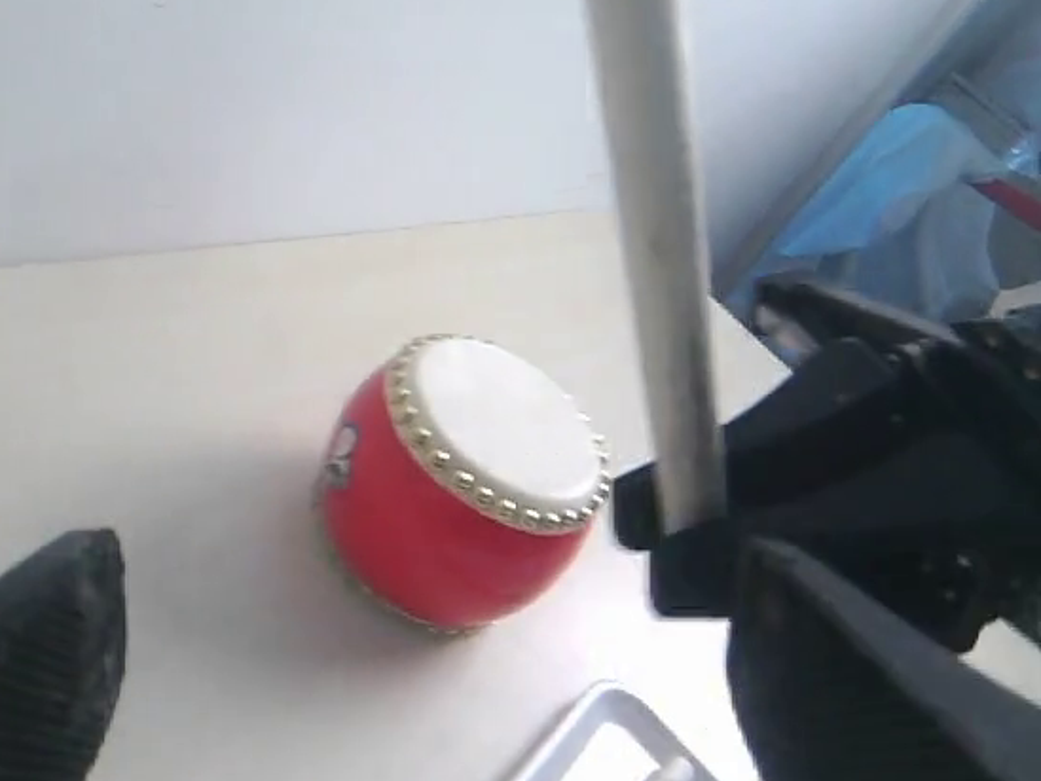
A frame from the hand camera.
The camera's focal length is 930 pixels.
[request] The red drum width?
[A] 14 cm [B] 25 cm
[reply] [A]
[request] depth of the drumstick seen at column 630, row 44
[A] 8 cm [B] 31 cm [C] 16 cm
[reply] [C]
